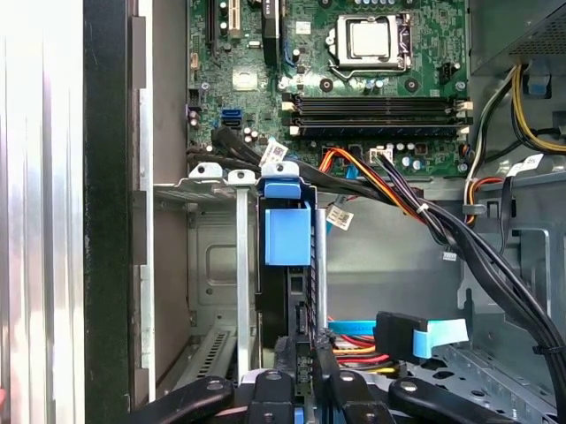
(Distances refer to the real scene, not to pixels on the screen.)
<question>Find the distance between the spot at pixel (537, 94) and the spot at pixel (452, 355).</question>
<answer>About 24.9 cm.</answer>
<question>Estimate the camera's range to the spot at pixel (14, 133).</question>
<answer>Estimated at 28.4 cm.</answer>
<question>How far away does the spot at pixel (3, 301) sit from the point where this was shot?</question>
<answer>About 31.0 cm.</answer>
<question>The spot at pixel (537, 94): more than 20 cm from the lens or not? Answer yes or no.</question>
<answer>Yes</answer>
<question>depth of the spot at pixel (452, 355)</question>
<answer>Close to 27.5 cm.</answer>
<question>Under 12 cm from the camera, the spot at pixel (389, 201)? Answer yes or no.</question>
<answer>No</answer>
